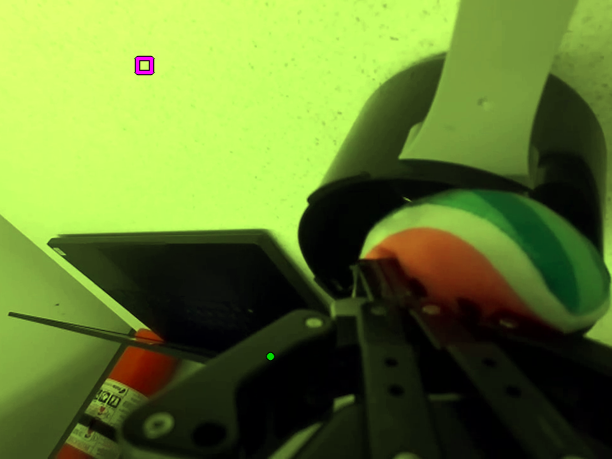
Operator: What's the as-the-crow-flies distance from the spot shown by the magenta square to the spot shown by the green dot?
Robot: approximately 9.1 in
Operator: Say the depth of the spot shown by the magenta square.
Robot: approximately 10.9 in
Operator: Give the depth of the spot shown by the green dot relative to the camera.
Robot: approximately 4.2 in
